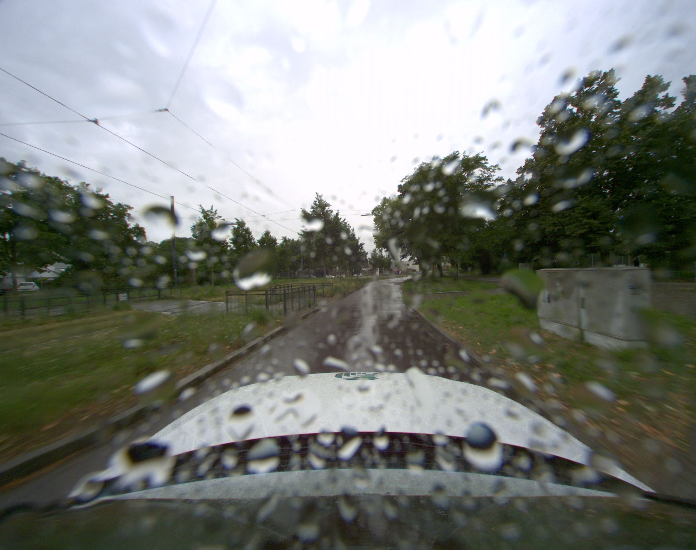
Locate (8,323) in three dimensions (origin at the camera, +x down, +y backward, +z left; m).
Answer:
(1.60, -8.48, 11.20)

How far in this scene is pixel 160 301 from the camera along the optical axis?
1658 cm

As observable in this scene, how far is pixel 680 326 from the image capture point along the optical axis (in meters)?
4.95

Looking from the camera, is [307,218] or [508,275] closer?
[307,218]

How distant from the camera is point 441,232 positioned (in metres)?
23.9

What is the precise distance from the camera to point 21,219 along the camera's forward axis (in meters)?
17.7

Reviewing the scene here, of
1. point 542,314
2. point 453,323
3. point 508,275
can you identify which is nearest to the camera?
point 542,314

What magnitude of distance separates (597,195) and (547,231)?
10.7 ft

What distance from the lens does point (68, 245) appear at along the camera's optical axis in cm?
2138

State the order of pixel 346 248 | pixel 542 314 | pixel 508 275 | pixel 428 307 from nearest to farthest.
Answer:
1. pixel 542 314
2. pixel 428 307
3. pixel 346 248
4. pixel 508 275

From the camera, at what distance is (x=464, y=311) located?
8.05 m

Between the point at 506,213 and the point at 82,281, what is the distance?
37170 millimetres

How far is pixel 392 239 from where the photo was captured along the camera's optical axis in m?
36.5

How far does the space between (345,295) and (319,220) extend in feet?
20.9

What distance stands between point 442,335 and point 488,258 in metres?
44.9

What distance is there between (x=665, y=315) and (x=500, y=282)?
16.1m

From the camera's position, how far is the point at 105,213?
915 inches

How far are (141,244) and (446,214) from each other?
31264 mm

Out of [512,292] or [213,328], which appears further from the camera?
[512,292]

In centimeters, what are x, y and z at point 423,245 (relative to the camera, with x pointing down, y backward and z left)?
(-245, -2278, -614)

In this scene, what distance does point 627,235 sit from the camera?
15920 millimetres

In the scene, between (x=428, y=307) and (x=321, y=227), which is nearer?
(x=428, y=307)

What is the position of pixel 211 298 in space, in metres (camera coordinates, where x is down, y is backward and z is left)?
(1.74, -18.53, 10.06)
